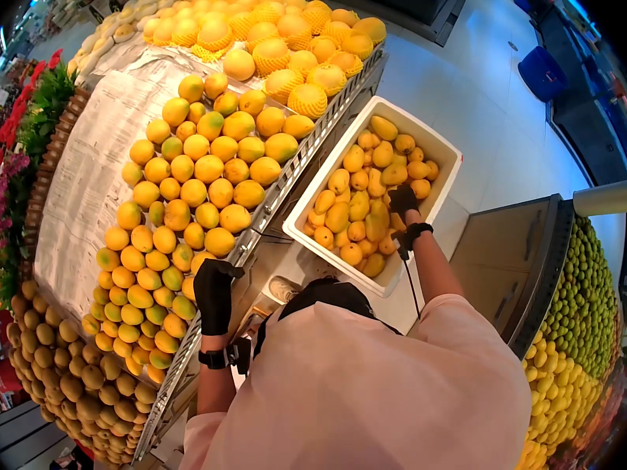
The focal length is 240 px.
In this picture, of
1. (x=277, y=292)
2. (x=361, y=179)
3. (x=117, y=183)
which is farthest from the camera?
(x=277, y=292)

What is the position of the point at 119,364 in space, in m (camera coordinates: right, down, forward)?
(-0.663, 0.439, 0.540)

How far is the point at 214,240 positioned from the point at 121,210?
0.288 m

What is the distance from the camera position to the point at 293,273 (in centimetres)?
152.3

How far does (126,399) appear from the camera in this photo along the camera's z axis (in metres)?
0.522

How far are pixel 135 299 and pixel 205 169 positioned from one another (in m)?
0.407

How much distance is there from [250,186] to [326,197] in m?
0.288

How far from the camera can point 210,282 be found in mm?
388

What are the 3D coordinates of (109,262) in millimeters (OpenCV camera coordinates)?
(-563, 68, 493)

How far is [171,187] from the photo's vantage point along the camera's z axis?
51.4 centimetres

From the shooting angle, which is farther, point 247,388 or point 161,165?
point 161,165

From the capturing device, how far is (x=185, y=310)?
1.746 feet

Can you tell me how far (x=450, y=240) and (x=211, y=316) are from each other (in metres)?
1.760

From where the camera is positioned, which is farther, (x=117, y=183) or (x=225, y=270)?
(x=117, y=183)

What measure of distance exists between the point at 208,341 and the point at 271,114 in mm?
514

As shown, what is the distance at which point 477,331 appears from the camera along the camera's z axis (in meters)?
0.242

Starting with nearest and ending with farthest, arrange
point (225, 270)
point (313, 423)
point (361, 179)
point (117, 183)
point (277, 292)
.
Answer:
point (313, 423) → point (225, 270) → point (117, 183) → point (361, 179) → point (277, 292)

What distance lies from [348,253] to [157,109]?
2.425 feet

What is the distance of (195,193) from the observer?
0.508m

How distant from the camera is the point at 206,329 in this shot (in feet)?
1.240

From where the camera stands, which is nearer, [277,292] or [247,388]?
[247,388]

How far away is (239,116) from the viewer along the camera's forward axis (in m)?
0.500

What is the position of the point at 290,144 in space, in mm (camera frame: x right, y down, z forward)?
(-50, -205, 520)
